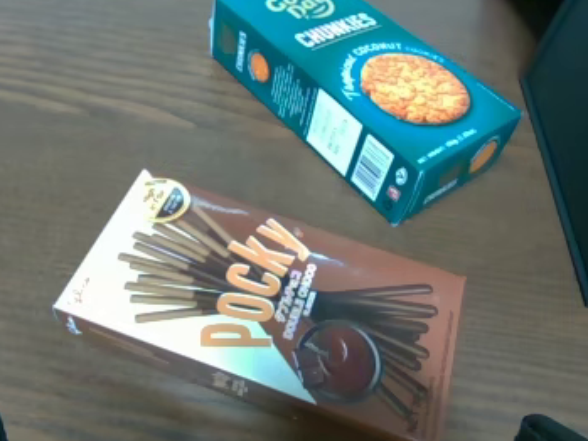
need width of the brown Pocky stick box
0.076 m
How far does the brown Pocky stick box lie from the point of view of this shot?
0.207 m
What's the span of the brown Pocky stick box along its longest direction?
0.145 m
